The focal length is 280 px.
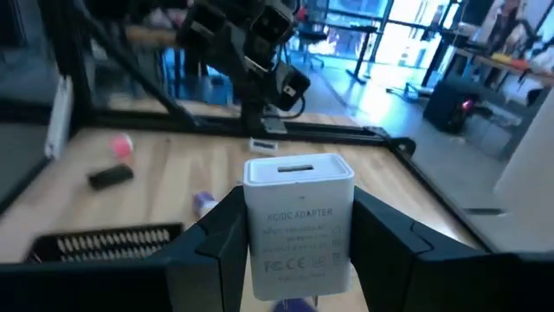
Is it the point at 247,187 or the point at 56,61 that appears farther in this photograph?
the point at 56,61

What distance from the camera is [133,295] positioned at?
3.6 centimetres

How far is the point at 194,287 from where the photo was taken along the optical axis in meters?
0.050

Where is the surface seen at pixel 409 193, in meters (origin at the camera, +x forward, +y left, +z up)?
(0.583, -0.278, -0.081)

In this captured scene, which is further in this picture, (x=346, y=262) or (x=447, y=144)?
(x=447, y=144)

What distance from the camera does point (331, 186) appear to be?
0.086 m

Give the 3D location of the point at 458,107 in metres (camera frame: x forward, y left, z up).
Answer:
(3.168, -2.068, 0.535)

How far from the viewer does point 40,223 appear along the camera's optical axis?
0.376 meters

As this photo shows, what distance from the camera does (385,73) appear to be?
4.610 m

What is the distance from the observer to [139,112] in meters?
0.649

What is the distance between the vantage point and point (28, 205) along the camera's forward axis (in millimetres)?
399

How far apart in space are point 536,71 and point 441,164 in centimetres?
132.5

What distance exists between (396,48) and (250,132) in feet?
15.189

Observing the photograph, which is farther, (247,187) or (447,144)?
(447,144)

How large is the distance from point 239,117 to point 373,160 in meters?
0.341

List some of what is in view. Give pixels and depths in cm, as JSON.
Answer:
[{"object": "white adapter", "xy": [299, 223], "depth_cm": 8.9}]

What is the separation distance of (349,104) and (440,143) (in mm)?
1118

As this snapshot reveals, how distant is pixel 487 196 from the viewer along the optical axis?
2236 mm
